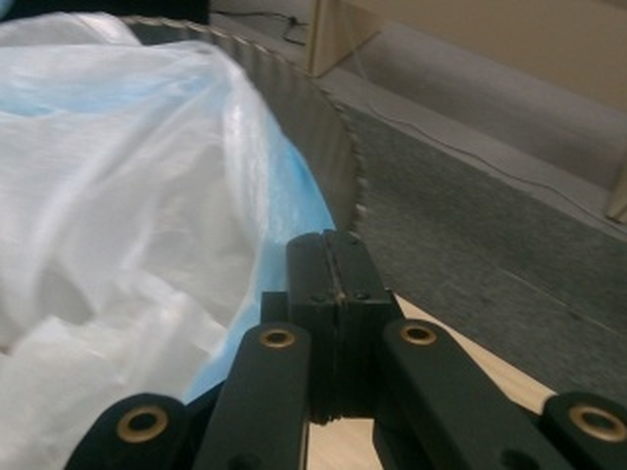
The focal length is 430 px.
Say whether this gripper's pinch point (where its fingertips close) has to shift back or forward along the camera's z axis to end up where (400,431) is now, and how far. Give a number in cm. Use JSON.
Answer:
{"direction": "back", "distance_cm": 4.3}

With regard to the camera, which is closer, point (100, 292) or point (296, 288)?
point (296, 288)

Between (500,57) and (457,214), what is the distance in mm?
487

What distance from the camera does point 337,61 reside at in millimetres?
1806

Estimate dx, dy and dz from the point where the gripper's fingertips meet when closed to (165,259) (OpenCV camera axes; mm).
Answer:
(-59, 1, 51)

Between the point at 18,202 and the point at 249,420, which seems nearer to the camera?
the point at 249,420

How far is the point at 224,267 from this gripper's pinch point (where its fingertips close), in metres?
0.06

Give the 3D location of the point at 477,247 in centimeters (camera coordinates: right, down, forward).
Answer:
(48.2, 3.8, 129.9)

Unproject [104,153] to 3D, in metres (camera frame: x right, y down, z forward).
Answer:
(-0.083, -0.033, 0.164)

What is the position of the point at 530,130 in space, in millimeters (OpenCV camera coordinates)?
(827, -403, 1696)

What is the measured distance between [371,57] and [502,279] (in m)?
1.13

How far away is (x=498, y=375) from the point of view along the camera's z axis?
0.39m

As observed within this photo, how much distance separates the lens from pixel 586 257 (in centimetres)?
133.1

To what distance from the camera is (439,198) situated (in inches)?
55.29

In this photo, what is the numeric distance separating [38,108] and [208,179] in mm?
80

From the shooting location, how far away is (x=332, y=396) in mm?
81

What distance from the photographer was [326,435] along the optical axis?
1.119 feet

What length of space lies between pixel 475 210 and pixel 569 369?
0.52 m

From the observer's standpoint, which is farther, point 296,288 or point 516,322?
point 516,322

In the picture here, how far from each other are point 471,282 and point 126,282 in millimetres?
1185

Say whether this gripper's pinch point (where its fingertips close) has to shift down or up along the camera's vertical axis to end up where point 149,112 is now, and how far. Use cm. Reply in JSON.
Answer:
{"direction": "up", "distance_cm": 5.9}

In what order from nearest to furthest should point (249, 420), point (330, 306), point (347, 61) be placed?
1. point (249, 420)
2. point (330, 306)
3. point (347, 61)

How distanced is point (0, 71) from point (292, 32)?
6.381 ft

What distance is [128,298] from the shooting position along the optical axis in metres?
0.16

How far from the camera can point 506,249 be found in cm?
131.0

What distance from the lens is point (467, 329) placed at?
113.3 centimetres

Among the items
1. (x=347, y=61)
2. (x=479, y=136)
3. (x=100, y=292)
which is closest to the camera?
(x=100, y=292)
